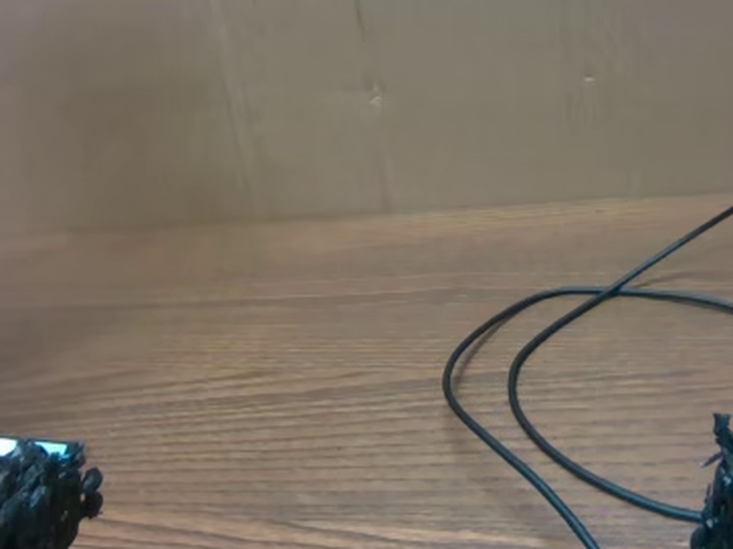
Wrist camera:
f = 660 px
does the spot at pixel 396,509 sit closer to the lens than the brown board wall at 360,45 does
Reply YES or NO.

YES

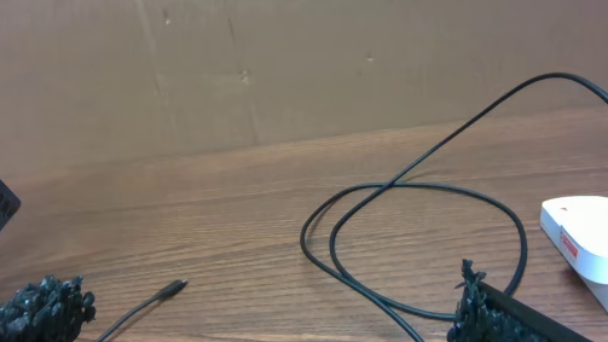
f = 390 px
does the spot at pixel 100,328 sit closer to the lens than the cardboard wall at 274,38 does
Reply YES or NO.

YES

